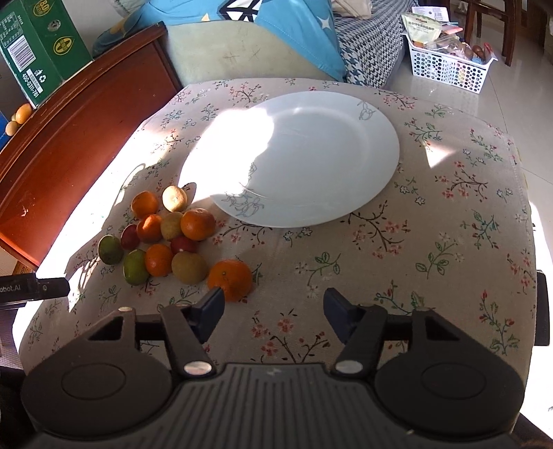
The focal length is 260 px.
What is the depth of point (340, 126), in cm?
25.3
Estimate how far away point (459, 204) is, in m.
0.182
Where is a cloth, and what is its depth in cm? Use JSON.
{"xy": [444, 240], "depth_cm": 17.1}
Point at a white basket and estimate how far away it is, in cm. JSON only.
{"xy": [429, 64], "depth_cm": 76.3}
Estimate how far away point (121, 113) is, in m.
0.352
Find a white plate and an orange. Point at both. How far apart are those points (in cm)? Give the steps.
White plate: pixel (302, 158), depth ~ 24.5 cm
Orange: pixel (229, 275), depth ~ 17.6 cm
Gap in the image plane ~ 11.8 cm
Depth gap = 24.5 - 17.6 = 6.9 cm
Total distance = sqrt(gap in the image plane**2 + depth gap**2) = sqrt(11.8**2 + 6.9**2) = 13.7 cm
